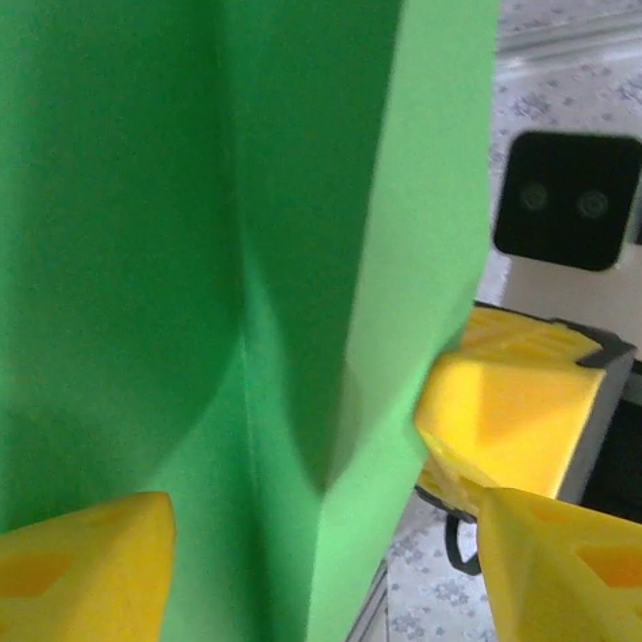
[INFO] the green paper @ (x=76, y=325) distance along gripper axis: 0.4 in
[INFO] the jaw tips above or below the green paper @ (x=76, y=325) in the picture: below
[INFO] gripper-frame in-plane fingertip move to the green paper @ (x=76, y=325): 1.6 in to the left, 1.3 in up
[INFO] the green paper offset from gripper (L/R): 1.6 in to the left
